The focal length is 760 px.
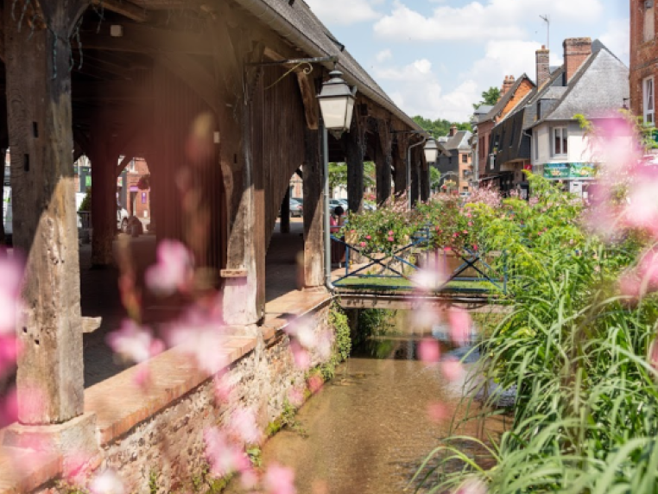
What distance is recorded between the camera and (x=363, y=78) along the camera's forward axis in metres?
14.8

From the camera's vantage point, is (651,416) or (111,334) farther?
(111,334)

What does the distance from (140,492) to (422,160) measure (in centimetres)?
2084

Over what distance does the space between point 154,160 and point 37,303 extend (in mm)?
5518

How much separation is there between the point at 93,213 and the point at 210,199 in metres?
4.70

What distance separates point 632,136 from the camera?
4.26 metres

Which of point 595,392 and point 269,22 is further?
point 269,22

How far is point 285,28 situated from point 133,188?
117 feet

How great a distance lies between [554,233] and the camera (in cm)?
540

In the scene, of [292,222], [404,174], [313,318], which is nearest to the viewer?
[313,318]

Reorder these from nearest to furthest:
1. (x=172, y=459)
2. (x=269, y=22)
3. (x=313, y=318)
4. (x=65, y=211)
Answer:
(x=65, y=211) < (x=172, y=459) < (x=269, y=22) < (x=313, y=318)

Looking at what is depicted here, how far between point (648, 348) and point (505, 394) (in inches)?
210

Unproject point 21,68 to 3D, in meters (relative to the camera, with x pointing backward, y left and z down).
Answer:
(-3.83, 1.57, -0.91)

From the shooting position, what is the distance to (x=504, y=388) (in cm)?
366

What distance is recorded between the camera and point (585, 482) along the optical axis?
2162mm

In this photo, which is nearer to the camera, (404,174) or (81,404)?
(81,404)

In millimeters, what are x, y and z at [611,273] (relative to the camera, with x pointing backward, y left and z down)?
(-4403, -1637, 153)

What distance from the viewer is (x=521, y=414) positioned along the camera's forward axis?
4.24m

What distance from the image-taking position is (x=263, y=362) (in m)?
7.17

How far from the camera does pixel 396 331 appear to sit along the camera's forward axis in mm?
13278

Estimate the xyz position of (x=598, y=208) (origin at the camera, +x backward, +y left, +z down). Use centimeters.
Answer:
(-440, -156, -22)

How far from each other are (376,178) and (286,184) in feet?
23.8

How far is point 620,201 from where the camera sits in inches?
168
